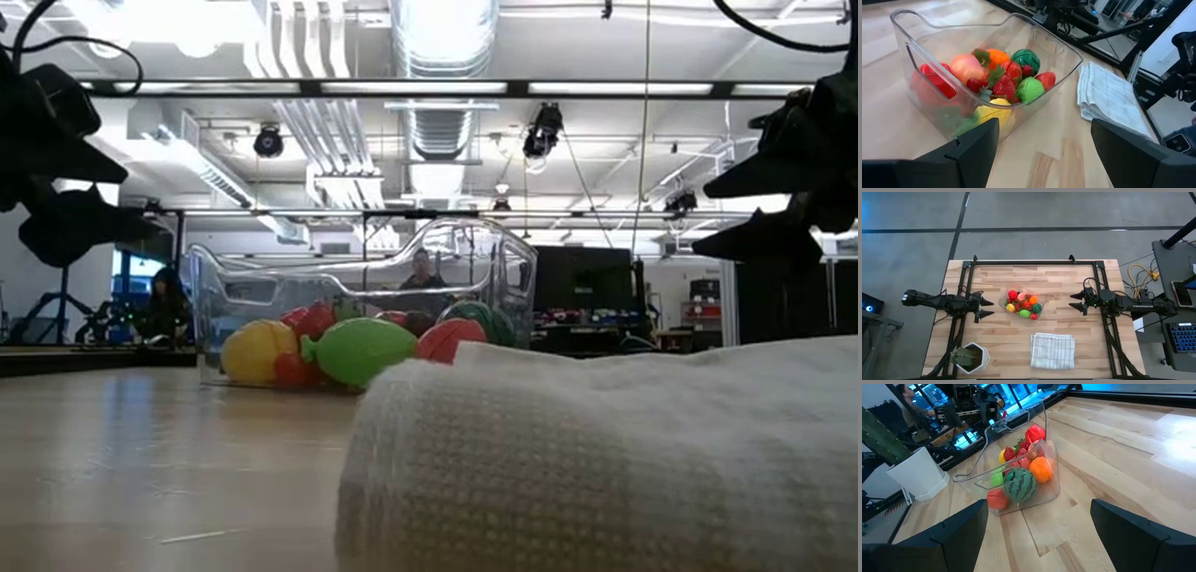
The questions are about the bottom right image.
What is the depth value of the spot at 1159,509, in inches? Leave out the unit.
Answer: 8.0
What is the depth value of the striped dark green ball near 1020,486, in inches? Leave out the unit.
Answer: 11.3
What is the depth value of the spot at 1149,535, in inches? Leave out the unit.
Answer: 2.5
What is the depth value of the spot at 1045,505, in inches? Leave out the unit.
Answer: 11.7
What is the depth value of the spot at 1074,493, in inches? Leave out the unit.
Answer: 11.3
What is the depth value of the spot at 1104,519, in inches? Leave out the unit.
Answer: 3.6
